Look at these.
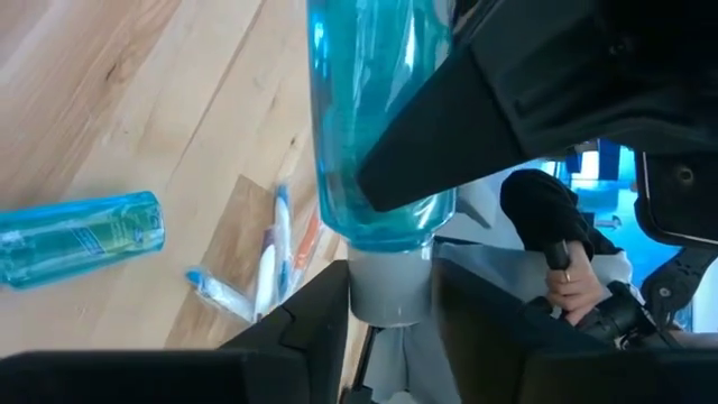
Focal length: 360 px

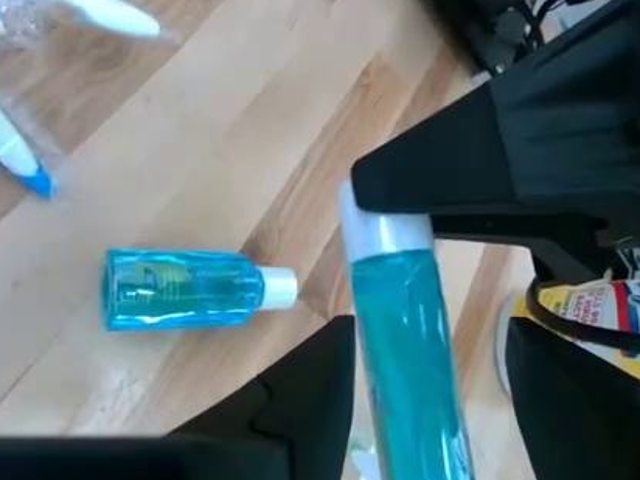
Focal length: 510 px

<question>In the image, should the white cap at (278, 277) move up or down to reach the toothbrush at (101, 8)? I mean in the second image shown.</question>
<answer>Up.</answer>
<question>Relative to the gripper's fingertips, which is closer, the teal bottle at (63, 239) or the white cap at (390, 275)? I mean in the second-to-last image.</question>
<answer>The white cap.</answer>
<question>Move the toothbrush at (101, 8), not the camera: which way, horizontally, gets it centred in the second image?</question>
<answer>Right.</answer>
